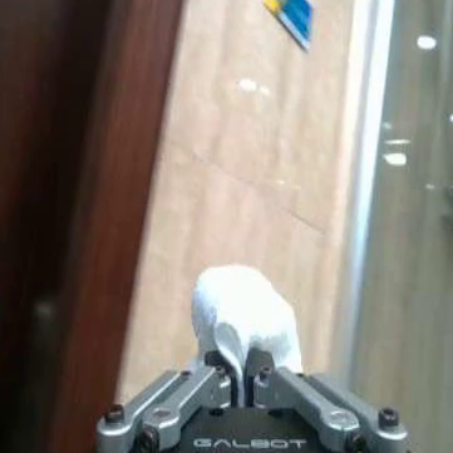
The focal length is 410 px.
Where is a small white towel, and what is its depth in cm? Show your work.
Pixel: (240, 313)
Edges: (199, 340), (295, 326)
Apparent span = sqrt((295 - 199)^2 + (340 - 326)^2) = 97 px
Actual span ≈ 4.9 cm
Distance = focal length * actual span / apparent span = 410 * 4.9 / 97 = 20.7 cm
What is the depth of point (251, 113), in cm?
60.4
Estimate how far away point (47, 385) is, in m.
0.415
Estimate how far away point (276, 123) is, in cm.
64.7
